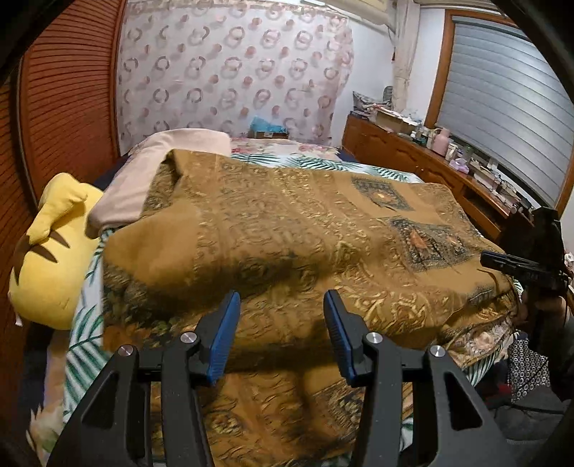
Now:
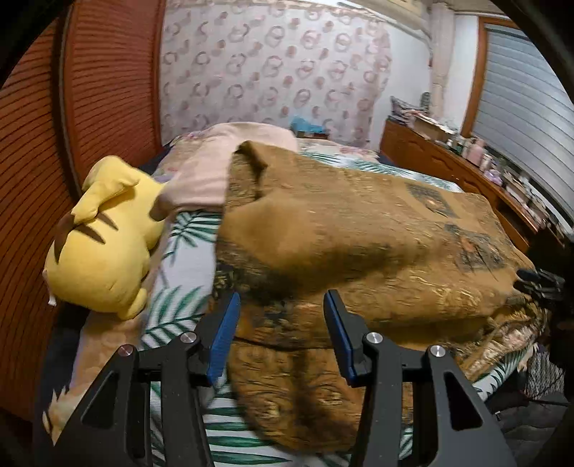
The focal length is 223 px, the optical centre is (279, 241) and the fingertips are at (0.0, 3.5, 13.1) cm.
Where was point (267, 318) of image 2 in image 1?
[152, 340]
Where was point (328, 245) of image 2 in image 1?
[210, 259]
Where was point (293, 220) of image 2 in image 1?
[173, 235]
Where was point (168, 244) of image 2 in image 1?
[90, 263]
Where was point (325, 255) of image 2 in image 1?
[206, 270]
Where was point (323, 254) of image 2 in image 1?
[204, 270]
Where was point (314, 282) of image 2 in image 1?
[199, 300]
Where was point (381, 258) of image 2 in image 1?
[288, 268]
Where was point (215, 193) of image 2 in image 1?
[134, 208]
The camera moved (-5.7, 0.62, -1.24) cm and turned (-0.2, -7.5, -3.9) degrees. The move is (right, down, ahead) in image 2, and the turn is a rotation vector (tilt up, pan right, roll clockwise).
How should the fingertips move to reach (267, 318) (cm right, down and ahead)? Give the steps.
Match in image 1: (152, 340)
Lens distortion: too large to triangulate
Estimated depth ≈ 13.0 cm
Right of the camera ≈ -0.8 cm
Down from the camera ≈ 4.7 cm
From the fingertips = (right, down, depth) - fingertips = (-0.8, 4.7, 13.0) - (0.0, 3.5, 13.1) = (-0.8, 1.2, -0.1) cm
Between the fingers? maybe
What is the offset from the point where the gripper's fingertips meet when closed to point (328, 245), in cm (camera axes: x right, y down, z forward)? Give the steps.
Match in image 1: (210, 259)
Lens distortion: small
With the camera's turn undone = (210, 259) rotated by (0.2, 7.5, 3.9) degrees = (240, 254)
Disparity in x = 240 - 328 = -88 px
Pixels from centre = 240 - 279 = -39 px
Depth = (focal length * move right - pixels from centre * move ahead) / disparity = (223 * (-5.7) - (-39) * (-1.24)) / (-88) = (-1271.1 - 48.36) / (-88) = -1319.46 / (-88) = 15.0 cm
Right of the camera = (x - centre x) * depth / focal length = (328 - 279) * 15.0 / 223 = 3.3 cm
Down from the camera = (y - centre y) * depth / focal length = (245 - 241) * 15.0 / 223 = 0.3 cm
From the fingertips = (right, down, depth) - fingertips = (3.3, 0.3, 15.0) - (0.0, 3.5, 13.1) = (3.3, -3.2, 1.9) cm
Between the fingers? no
